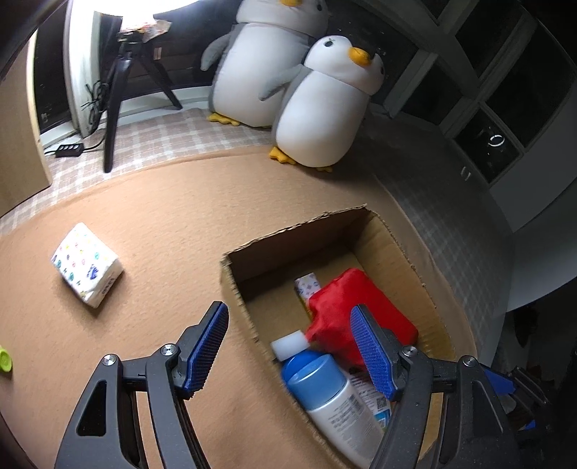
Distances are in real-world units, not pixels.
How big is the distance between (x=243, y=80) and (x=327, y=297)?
0.314m

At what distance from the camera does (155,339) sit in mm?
158

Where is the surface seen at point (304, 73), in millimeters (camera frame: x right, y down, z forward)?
(18, -214, 213)

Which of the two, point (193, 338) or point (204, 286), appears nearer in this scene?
point (193, 338)

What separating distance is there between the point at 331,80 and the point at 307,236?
18.9 centimetres

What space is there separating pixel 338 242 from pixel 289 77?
225 mm

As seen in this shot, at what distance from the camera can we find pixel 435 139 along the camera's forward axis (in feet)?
2.651

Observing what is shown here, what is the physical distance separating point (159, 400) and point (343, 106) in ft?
0.993

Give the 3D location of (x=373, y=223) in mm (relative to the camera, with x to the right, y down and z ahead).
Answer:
(92, -25, 230)

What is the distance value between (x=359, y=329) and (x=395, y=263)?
0.150 meters

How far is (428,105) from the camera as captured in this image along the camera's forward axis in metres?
0.761

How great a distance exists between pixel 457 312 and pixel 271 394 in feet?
1.104

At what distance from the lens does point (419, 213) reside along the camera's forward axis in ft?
1.273

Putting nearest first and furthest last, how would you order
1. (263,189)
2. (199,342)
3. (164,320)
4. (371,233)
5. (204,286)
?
(199,342), (164,320), (204,286), (371,233), (263,189)

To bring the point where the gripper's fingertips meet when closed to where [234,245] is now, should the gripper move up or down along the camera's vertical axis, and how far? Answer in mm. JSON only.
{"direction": "up", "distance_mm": 35}

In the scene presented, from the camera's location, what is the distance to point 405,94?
56.7 cm

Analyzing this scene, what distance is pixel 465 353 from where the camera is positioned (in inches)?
10.20

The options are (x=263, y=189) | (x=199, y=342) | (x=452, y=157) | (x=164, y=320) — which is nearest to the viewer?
(x=199, y=342)

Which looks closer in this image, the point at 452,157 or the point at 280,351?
the point at 280,351

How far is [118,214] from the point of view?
0.196 m

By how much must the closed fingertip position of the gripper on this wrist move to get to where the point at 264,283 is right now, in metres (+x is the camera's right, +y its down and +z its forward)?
(-0.024, 0.001, 0.080)

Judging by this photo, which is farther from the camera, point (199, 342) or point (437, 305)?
point (437, 305)

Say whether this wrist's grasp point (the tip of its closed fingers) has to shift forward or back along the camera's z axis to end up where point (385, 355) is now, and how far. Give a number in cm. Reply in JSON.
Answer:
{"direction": "back", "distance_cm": 6.0}

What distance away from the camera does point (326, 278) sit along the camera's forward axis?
0.772 feet

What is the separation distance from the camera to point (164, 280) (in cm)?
18.6

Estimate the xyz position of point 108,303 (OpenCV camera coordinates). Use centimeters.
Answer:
(-17.2, 5.4, 15.3)

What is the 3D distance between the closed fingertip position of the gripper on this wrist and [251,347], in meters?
0.080
